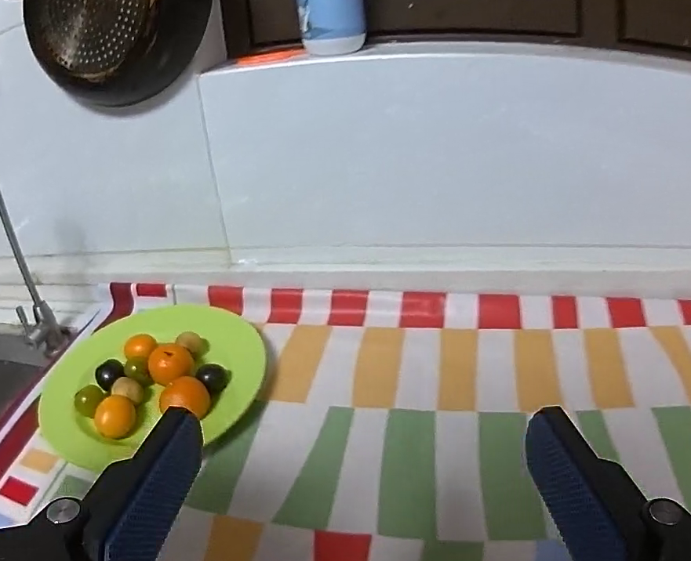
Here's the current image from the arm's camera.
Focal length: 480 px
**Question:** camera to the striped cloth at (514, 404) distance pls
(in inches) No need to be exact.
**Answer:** Around 14 inches

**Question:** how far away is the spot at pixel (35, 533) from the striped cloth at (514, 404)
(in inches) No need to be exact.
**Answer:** Around 14 inches

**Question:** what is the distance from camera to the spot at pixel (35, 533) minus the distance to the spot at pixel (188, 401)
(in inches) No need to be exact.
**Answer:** Around -11 inches

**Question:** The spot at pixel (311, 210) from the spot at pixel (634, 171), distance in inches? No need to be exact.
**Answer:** Around 12 inches

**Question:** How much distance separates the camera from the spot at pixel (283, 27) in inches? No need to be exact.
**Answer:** Around 17 inches

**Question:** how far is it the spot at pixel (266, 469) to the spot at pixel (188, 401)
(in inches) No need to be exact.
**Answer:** Around 3 inches

